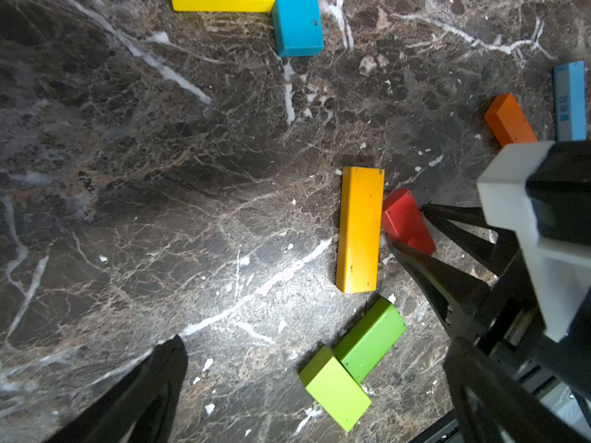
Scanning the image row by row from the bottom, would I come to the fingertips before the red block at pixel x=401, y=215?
Yes.
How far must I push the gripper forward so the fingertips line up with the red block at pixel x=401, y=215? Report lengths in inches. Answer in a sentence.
To be level with the red block at pixel x=401, y=215, the gripper must still advance 5 in.
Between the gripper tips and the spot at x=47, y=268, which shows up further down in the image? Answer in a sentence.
In the image, the gripper tips appear further down.
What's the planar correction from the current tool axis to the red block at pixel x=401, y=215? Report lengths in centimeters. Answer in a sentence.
Aligning the claw with the red block at pixel x=401, y=215 in gripper coordinates takes 7 cm right and 2 cm down.
